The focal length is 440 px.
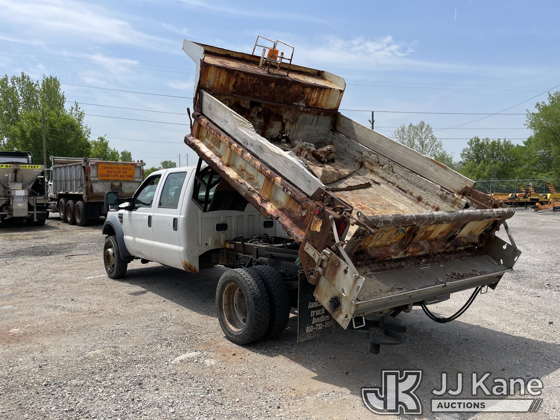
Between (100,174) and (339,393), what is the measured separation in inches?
637

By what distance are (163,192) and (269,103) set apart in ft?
6.82

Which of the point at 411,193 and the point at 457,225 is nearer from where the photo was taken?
the point at 457,225

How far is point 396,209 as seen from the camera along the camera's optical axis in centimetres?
490

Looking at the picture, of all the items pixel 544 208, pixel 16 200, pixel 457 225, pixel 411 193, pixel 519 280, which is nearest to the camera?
pixel 457 225

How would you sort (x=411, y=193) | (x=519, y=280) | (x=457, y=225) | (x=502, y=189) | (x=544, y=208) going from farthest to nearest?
(x=502, y=189) > (x=544, y=208) > (x=519, y=280) > (x=411, y=193) > (x=457, y=225)

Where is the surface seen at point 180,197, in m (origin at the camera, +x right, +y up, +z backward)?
(-1.36, 0.17, -6.04)

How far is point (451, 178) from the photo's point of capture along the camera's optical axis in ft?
16.3

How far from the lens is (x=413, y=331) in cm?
527

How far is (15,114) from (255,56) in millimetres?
56531

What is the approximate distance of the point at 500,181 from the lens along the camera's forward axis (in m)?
37.7

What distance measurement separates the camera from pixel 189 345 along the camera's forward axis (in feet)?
15.6

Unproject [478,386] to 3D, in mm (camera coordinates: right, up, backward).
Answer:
(1726, -1533, -3819)

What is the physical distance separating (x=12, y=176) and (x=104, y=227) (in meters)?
11.6

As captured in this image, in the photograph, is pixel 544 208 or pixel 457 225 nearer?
pixel 457 225

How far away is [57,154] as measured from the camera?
153ft

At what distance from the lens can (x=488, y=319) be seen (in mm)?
5811

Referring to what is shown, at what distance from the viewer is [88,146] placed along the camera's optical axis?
158 feet

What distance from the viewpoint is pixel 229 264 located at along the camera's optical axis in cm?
605

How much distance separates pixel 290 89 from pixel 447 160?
57280 mm

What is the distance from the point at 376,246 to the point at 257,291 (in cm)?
130

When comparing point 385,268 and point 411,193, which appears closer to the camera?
point 385,268

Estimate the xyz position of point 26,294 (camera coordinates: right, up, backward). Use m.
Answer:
(-4.03, -1.34, -7.05)
